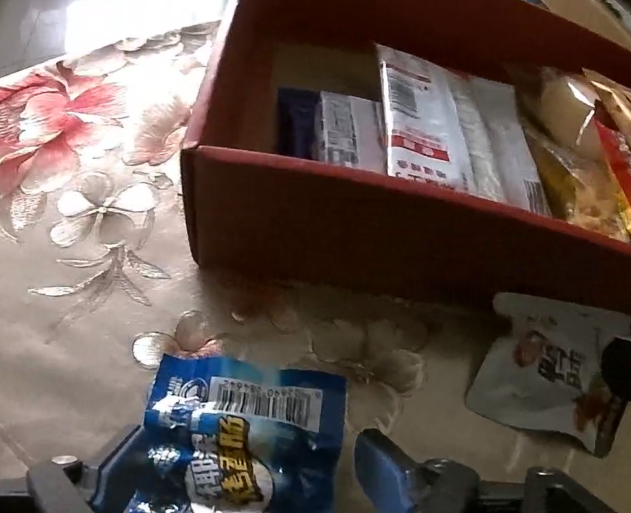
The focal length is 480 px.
Taking depth into account, the point at (406, 369) and the point at (419, 104) are 12 cm apart.
From the lens, the point at (554, 486) is about 8 cm away.
Measured from the camera, the point at (62, 82) is 23 cm away.
The camera sees the point at (419, 104) at a depth of 21 cm.
In camera coordinates, the point at (406, 369) has a depth of 18 cm.
